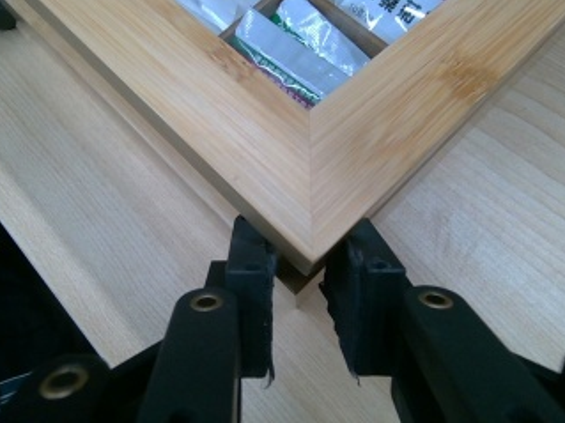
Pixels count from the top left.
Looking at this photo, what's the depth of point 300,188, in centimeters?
~8.6 centimeters.
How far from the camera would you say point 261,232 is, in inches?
~3.6 inches.
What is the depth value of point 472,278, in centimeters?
~18.1 centimeters.
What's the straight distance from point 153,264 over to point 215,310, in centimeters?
~13.0 centimeters.
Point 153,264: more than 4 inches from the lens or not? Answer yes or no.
Yes.
